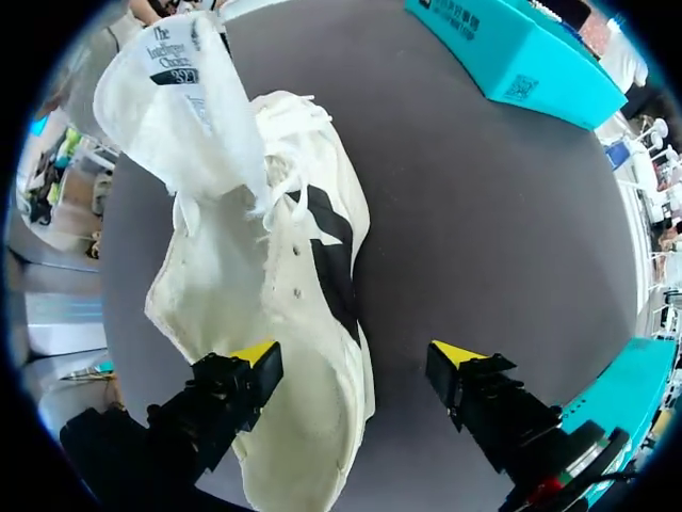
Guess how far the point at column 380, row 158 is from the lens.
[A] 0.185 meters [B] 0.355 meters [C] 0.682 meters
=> A
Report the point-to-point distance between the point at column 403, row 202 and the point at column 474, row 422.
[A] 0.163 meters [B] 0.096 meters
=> A
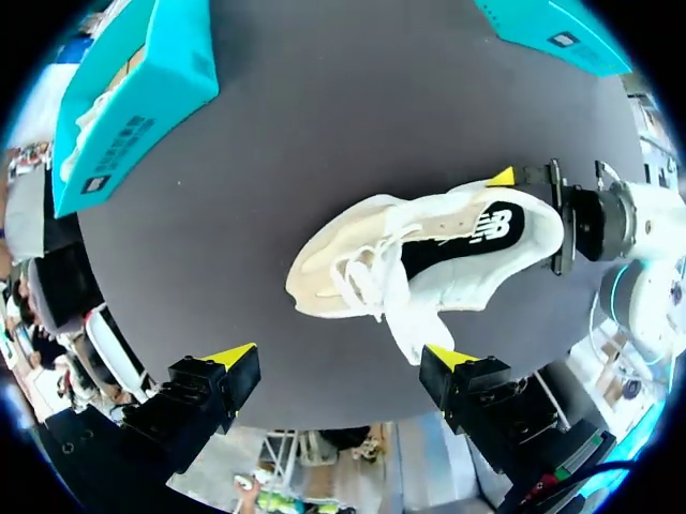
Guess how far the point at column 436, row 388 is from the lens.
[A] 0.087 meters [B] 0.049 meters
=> A
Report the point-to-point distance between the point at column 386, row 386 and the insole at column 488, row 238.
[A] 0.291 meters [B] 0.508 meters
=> A
